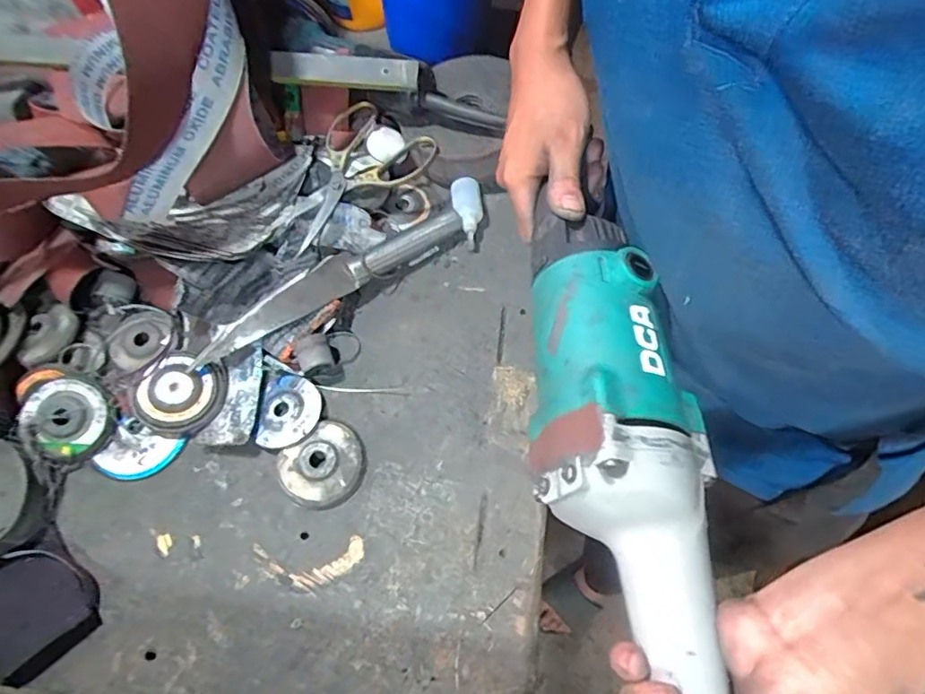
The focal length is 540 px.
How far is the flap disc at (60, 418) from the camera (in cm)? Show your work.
Edges: (16, 418), (115, 418)
Actual size across the line of sight: about 9.4 cm
Apparent size = 115 - 16 = 99 px
Depth = focal length * actual size / apparent size = 540 * 9.4 / 99 = 51.3 cm
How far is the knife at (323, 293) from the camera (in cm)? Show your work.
Edges: (192, 362), (463, 222)
Actual size across the line of sight: about 33.2 cm
Apparent size = sqrt((463 - 192)^2 + (362 - 222)^2) = 305 px
Depth = focal length * actual size / apparent size = 540 * 33.2 / 305 = 58.8 cm
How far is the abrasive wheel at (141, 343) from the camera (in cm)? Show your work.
Edges: (105, 339), (176, 339)
Actual size across the line of sight: about 7.3 cm
Apparent size = 176 - 105 = 71 px
Depth = focal length * actual size / apparent size = 540 * 7.3 / 71 = 55.5 cm
